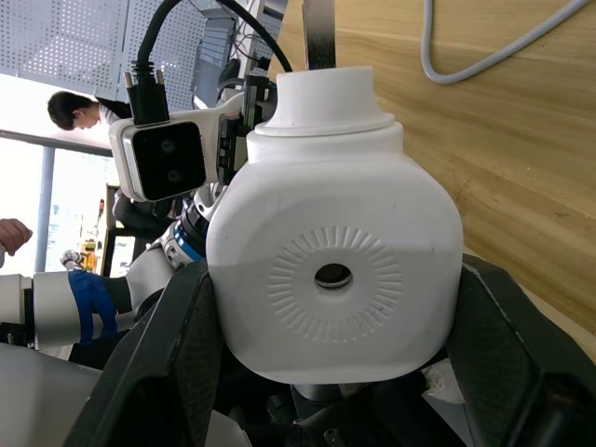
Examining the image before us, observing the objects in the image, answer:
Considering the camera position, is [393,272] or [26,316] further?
[26,316]

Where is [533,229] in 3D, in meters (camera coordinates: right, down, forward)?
(0.164, 0.005, 0.250)

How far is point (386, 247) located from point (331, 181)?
0.019 meters

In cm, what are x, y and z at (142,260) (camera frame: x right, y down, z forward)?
(-15.9, 3.9, 37.2)

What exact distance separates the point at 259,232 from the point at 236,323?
2.5 cm

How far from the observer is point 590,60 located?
22.8 centimetres

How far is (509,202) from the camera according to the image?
26.5 cm

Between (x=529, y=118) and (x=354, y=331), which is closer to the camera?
(x=354, y=331)

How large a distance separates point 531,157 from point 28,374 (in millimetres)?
355

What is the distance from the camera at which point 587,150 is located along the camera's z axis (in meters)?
0.226

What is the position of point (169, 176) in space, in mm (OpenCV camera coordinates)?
(-80, -29, 228)

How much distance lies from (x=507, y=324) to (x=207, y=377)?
6.0cm

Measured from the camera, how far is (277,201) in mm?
75

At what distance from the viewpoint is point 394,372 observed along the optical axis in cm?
9.0

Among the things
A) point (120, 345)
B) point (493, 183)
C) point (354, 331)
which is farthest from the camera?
point (493, 183)

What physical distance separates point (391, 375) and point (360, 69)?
7.3 centimetres

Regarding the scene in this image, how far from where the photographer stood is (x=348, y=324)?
0.086 metres

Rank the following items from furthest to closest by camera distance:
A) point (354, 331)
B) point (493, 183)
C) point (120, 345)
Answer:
point (493, 183)
point (354, 331)
point (120, 345)

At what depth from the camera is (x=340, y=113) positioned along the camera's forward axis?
7.6 centimetres

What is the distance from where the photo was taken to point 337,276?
0.283ft

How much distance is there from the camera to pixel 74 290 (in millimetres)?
317

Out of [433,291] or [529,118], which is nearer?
[433,291]

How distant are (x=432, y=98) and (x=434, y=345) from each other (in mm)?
296
